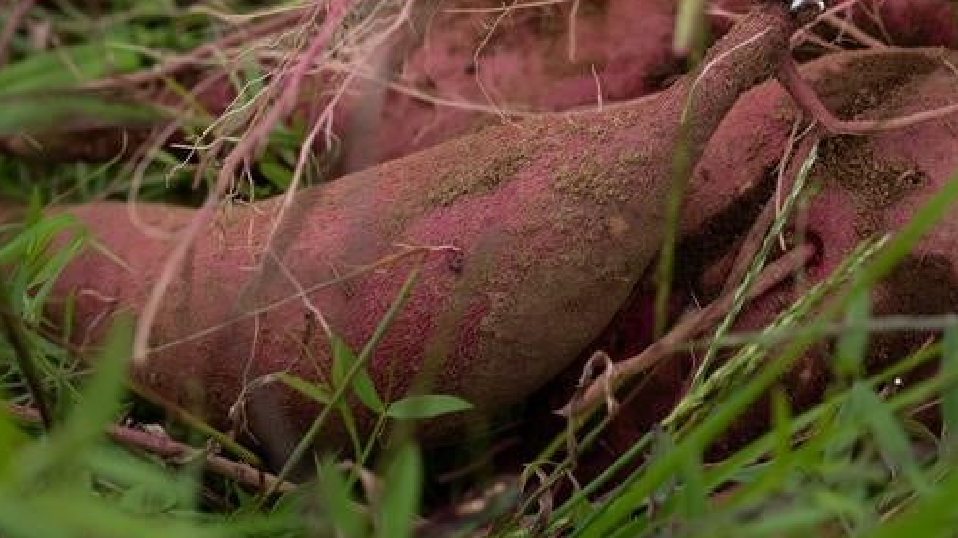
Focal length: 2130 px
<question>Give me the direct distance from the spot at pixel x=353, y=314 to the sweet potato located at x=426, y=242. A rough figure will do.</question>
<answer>24 millimeters</answer>
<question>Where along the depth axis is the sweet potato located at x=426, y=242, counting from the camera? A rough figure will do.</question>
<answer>491 millimeters</answer>
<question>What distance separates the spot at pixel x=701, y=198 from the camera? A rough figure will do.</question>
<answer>505 millimeters</answer>
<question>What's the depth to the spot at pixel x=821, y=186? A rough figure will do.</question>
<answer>499 millimeters</answer>
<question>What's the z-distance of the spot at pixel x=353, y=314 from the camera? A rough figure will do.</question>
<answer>492 millimeters</answer>
